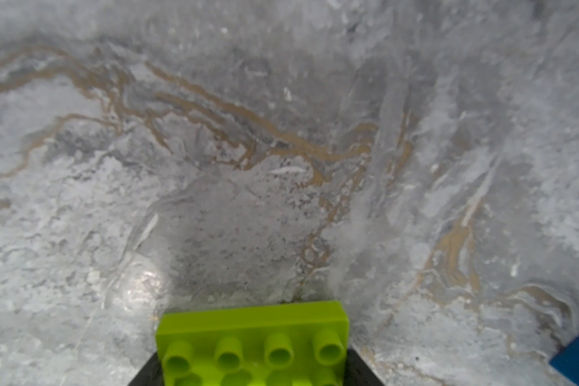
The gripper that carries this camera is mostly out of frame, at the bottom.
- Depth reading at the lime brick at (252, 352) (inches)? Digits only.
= 3
